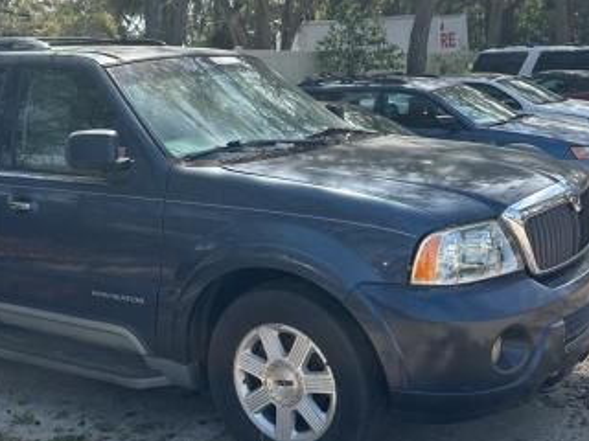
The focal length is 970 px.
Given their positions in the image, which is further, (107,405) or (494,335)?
(107,405)

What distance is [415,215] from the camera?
3.97 meters

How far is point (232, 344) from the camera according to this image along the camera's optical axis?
170 inches

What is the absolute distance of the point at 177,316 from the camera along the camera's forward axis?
4431 millimetres

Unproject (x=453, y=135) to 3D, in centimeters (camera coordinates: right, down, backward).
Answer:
(164, -88, -1003)

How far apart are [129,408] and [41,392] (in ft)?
2.02

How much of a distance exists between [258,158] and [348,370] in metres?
1.16

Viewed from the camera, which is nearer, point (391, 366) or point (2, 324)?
point (391, 366)

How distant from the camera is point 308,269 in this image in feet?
13.2

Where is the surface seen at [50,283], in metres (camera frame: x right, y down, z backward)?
(-1.23, 0.32, -4.86)

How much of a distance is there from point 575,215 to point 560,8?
24.2 meters

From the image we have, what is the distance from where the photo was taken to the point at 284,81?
587cm

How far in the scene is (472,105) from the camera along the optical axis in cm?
1051

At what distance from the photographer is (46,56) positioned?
5.08 m

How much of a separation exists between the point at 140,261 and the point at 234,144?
0.76m

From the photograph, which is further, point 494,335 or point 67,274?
point 67,274

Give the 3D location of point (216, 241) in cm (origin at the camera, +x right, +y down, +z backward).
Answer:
(-35, 9, -427)

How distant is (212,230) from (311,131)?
4.04ft

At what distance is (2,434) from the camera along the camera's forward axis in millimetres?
4845

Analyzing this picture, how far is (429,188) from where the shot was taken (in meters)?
4.23

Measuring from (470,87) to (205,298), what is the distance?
24.6 feet
